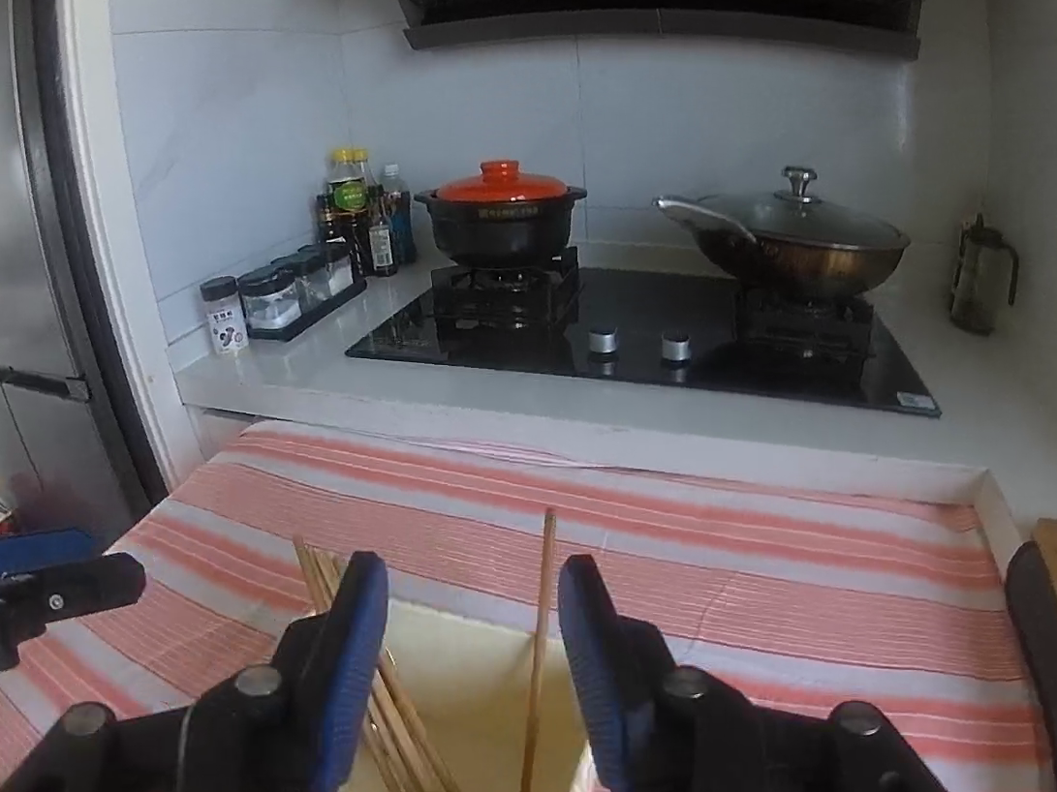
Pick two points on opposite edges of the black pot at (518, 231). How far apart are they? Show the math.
True span ≈ 19.6 cm
Edges: (433, 230), (570, 227)
Apparent span = √((570 − 433)² + (230 − 227)²) = 137 px
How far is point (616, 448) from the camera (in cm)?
58.3
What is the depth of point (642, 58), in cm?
86.9
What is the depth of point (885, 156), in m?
0.773
